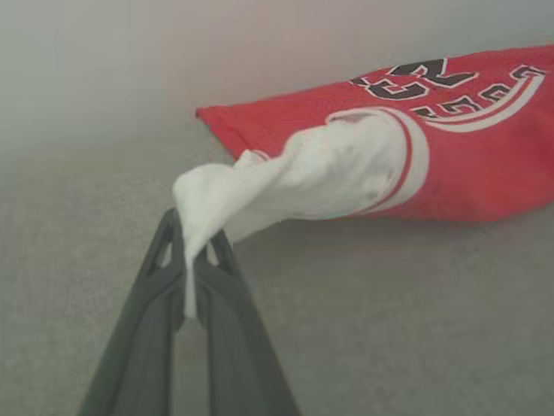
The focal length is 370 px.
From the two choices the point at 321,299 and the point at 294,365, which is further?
the point at 321,299

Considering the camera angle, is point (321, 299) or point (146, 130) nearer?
point (321, 299)

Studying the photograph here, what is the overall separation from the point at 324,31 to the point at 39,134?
35.5 cm

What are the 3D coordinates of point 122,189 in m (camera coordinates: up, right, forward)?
(0.013, -0.110, 0.249)

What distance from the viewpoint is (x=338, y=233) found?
8.94 inches

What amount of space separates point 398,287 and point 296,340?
0.062 metres

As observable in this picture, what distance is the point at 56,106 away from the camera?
373mm

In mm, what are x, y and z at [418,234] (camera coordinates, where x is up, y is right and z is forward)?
(-15, 80, 230)

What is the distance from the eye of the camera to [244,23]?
39.0cm

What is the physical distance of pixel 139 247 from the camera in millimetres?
211

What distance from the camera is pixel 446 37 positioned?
1.657 feet

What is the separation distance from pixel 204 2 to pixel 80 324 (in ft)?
1.075

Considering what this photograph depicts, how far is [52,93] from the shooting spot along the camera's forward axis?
36.1 centimetres

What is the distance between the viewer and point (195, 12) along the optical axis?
362mm

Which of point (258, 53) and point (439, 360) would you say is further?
point (258, 53)

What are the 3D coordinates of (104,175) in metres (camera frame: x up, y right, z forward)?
(0.024, -0.130, 0.261)

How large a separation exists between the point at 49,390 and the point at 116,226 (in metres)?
0.100

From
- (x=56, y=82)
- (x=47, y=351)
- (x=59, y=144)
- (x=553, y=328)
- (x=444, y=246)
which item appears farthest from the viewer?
(x=59, y=144)

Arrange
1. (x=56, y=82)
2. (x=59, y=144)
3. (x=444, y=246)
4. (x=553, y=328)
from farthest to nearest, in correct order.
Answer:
(x=59, y=144), (x=56, y=82), (x=444, y=246), (x=553, y=328)

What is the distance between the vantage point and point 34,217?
22.5 cm

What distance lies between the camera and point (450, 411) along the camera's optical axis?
0.166 m

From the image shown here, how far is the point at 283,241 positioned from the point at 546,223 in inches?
6.16

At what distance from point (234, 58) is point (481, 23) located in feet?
1.088
